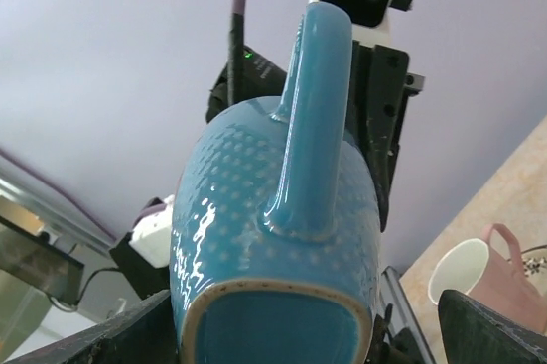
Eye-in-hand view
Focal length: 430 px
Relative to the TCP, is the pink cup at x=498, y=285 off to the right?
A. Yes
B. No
A
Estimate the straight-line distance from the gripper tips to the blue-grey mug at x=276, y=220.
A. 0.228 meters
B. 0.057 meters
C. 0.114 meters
B
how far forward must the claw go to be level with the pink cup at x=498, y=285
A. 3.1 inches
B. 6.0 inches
B
